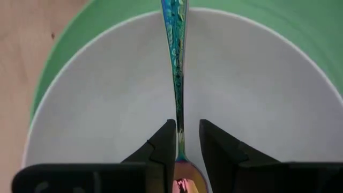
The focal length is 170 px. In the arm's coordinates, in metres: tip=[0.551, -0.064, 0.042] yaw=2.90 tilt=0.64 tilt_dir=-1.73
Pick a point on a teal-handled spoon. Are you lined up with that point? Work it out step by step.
Teal-handled spoon: pixel (175, 53)
Going straight down, the gripper lands at: (188, 131)
Error right in the picture ≈ -0.007 m
Error up in the picture ≈ 0.042 m
Picture right, in the arm's axes = (cos(yaw), sin(yaw)) = (cos(2.90), sin(2.90)) = (-0.971, 0.239)
Picture up, in the arm's axes = (-sin(yaw), cos(yaw)) = (-0.239, -0.971)
Move = error right × picture right + error up × picture up = -0.007 × (-0.971, 0.239) + 0.042 × (-0.239, -0.971) = (-0.003, -0.042) m
Target = tip + move = (0.551, -0.064) + (-0.003, -0.042) = (0.548, -0.106) m
Distance to move = √((-0.003)² + (-0.042)²) = 0.042 m
Lined up (within 0.02 m)? 0.042 ≥ 0.02, so no
